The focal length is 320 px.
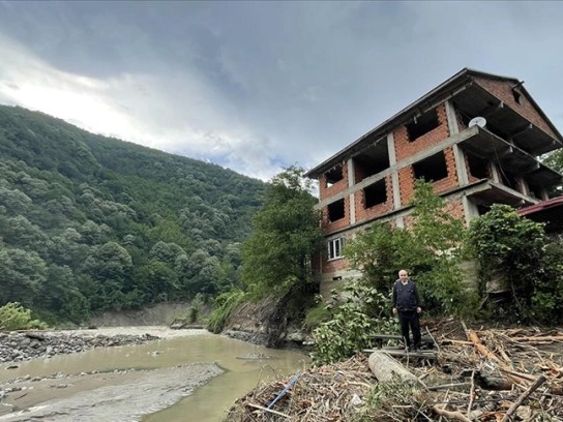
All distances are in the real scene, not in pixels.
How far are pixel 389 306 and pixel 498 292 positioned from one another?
340 cm

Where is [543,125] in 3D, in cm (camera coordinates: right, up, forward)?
(1622, 527, 1806)

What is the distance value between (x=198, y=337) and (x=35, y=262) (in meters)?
36.9

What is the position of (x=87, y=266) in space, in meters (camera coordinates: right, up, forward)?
(-34.62, -10.02, 61.27)

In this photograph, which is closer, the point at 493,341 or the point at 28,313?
the point at 493,341

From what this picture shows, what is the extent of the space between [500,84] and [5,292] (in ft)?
195

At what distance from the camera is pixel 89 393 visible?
952 cm

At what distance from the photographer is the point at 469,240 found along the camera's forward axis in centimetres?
960

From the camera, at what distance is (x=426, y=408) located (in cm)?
316

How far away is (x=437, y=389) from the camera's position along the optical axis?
387 centimetres

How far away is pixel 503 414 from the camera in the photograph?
2866 mm

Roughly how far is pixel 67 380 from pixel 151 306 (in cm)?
5627

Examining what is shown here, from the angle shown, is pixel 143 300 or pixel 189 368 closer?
pixel 189 368

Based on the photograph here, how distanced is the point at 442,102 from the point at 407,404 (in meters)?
15.7

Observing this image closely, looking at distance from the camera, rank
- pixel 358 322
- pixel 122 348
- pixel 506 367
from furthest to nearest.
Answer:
pixel 122 348, pixel 358 322, pixel 506 367

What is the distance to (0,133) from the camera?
78554 mm

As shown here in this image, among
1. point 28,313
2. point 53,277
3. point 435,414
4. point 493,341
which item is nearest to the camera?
point 435,414

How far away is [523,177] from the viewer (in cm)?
1730

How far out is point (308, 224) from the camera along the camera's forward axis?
20538 mm

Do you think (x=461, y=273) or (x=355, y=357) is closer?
(x=355, y=357)

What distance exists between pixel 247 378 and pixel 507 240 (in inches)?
374

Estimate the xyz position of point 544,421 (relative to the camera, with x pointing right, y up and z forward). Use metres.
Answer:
(2.32, -1.85, 2.57)

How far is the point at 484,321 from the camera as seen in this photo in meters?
9.33
